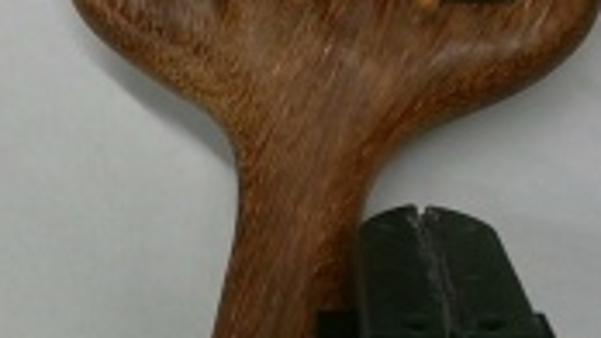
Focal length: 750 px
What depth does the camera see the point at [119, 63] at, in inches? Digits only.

5.1

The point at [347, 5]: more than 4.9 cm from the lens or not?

yes

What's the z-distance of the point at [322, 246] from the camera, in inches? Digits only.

3.5

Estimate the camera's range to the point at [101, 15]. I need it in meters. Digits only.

0.107

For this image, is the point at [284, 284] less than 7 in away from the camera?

yes

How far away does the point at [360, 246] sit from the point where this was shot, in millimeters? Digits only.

88

